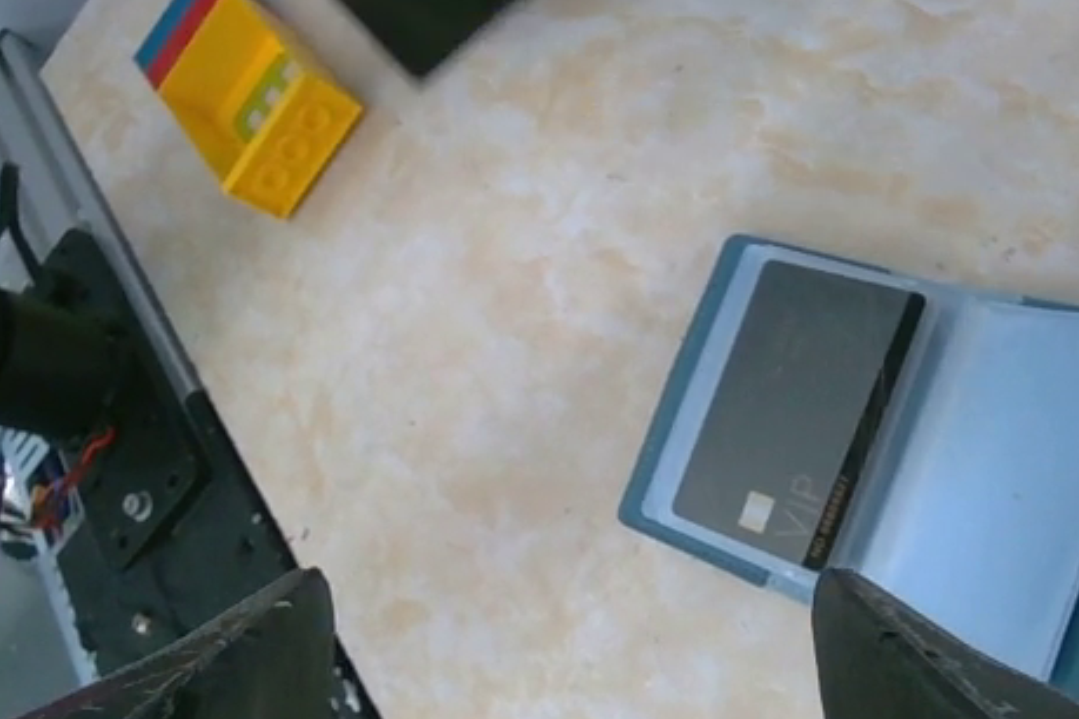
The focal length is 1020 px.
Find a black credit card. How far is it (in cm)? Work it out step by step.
Location: (830, 325)
Edges: (746, 543), (848, 277)
Apparent size = sqrt((848 - 746)**2 + (543 - 277)**2) = 285 px
Real size ~ 8.5 cm
Distance from the camera = focal length * real size / apparent size = 1020 * 8.5 / 285 = 30.4 cm
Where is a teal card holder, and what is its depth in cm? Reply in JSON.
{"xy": [934, 433], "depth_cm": 28.3}
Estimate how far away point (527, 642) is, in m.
0.353
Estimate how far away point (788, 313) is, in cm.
31.2
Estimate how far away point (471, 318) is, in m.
0.397
